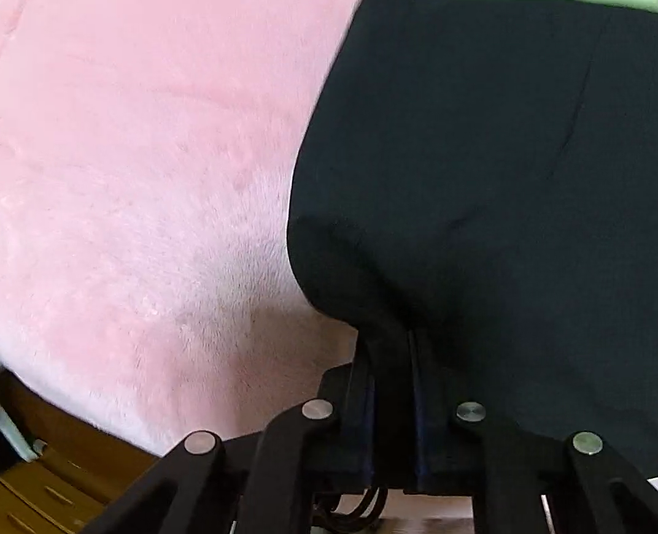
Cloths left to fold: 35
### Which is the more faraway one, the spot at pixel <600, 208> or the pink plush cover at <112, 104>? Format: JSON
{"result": "pink plush cover at <112, 104>"}

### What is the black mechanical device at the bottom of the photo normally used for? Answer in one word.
Gripping

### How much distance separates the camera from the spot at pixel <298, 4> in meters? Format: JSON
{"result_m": 0.138}

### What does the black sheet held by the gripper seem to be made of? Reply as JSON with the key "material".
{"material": "fabric"}

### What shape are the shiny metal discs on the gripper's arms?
They are round.

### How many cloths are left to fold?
There are 35 cloths left to fold.

